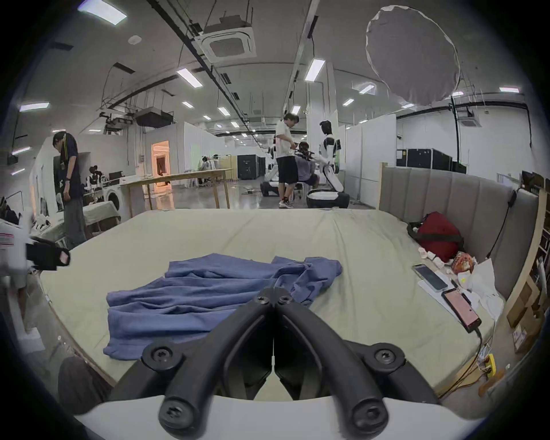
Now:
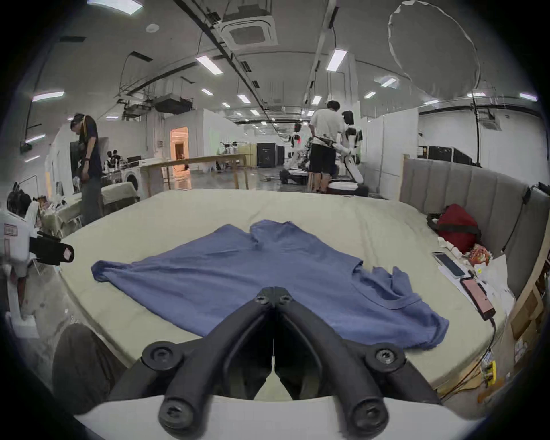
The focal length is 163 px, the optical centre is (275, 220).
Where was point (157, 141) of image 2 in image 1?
[138, 156]
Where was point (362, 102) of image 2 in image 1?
[340, 110]
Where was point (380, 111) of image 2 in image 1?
[358, 118]
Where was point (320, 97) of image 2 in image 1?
[299, 107]
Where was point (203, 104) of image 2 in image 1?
[184, 117]
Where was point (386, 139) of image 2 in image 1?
[365, 146]
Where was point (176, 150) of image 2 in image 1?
[157, 164]
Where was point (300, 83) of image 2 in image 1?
[280, 93]
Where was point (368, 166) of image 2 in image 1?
[347, 173]
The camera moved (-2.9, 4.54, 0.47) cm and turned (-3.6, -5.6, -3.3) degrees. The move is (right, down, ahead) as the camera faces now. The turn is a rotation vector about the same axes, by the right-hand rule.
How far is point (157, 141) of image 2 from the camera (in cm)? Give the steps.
In image 1: (138, 156)
Lens distortion: too large to triangulate
Depth ≈ 566.0 cm
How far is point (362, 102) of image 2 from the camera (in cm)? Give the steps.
In image 1: (340, 110)
Lens distortion: too large to triangulate
Depth ≈ 561.0 cm
